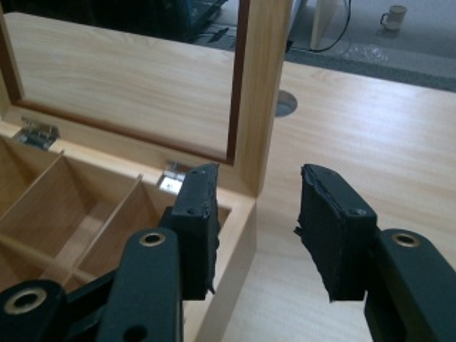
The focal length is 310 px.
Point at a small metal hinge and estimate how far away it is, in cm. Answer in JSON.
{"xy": [39, 134], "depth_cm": 24.4}
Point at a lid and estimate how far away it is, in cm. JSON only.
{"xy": [133, 93], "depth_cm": 39.0}
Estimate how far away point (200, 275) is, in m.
0.075
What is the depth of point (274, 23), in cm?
14.6
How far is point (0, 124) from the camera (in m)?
0.254
